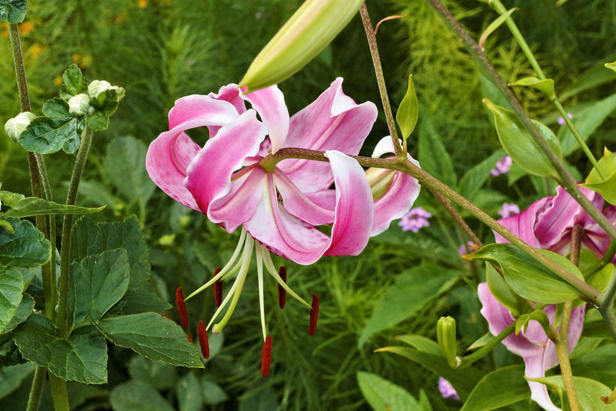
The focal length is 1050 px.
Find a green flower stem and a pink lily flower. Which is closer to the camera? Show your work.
Green flower stem: pixel (451, 196), depth: about 36.8 cm
Pink lily flower: pixel (275, 188), depth: about 45.2 cm
Depths: 36.8 < 45.2
Closer: green flower stem
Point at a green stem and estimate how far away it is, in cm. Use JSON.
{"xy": [68, 231], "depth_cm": 40.6}
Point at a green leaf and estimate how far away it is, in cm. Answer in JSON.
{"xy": [530, 273], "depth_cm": 39.5}
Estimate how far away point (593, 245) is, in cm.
47.1
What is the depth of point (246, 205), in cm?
44.3
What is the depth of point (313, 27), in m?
0.319
